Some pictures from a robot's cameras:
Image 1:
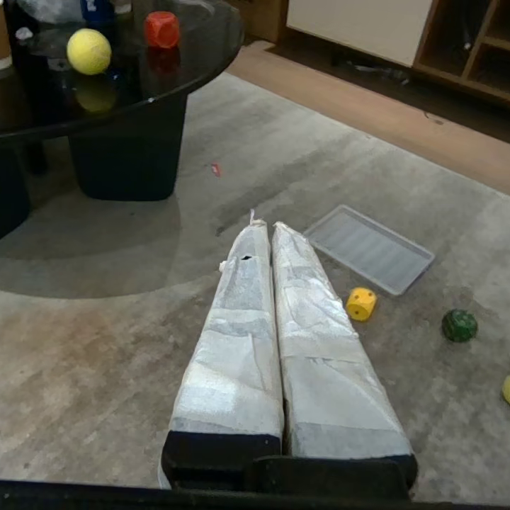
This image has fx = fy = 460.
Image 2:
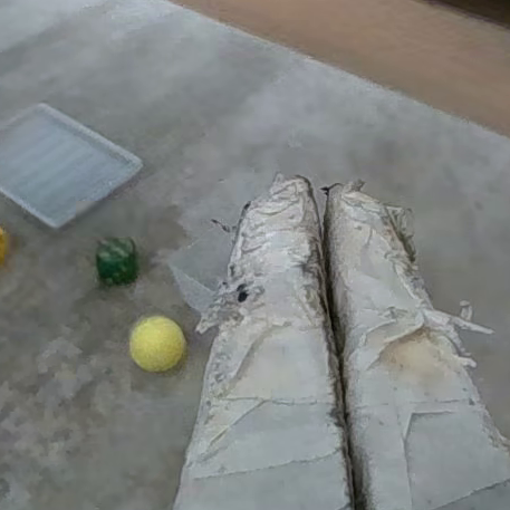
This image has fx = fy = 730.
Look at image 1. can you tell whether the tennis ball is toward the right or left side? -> Left.
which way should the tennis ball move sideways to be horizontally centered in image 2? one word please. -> Right.
